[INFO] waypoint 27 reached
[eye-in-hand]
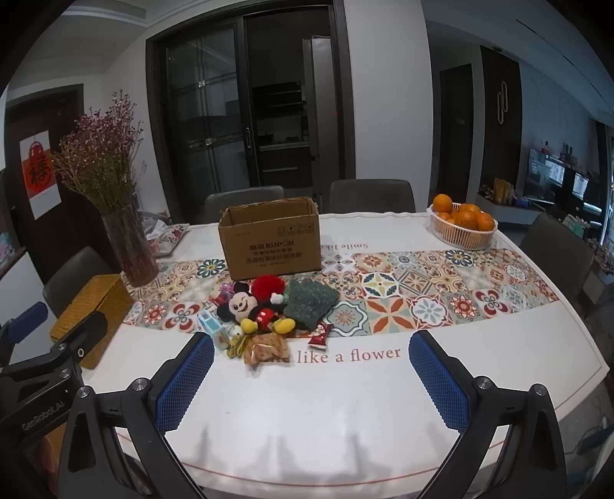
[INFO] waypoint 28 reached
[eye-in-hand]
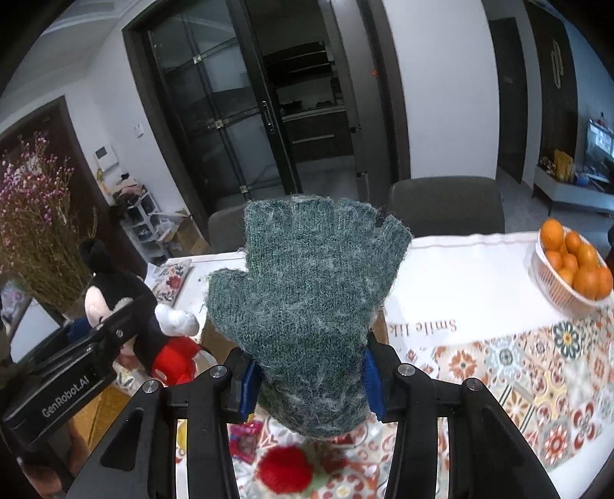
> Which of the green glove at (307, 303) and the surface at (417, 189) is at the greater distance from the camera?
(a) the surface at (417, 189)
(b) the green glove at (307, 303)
a
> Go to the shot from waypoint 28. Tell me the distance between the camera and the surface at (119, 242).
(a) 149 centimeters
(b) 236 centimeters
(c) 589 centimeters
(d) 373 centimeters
a
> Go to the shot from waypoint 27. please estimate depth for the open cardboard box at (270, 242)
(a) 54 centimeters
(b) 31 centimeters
a
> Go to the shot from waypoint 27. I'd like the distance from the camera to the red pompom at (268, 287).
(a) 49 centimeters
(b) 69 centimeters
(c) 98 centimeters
a
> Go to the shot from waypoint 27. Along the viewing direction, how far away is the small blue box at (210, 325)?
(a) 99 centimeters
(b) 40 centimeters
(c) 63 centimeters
b
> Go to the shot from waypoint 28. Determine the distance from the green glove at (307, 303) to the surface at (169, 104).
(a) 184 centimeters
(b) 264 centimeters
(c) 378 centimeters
a
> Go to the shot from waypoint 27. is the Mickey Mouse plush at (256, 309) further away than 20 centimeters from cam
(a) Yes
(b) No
a
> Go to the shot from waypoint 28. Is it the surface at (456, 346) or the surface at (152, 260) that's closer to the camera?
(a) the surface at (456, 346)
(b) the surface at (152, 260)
a
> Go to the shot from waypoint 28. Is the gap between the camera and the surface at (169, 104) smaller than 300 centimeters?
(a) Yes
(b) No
a
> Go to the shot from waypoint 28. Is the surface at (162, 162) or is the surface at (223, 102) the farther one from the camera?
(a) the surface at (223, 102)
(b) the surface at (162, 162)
b
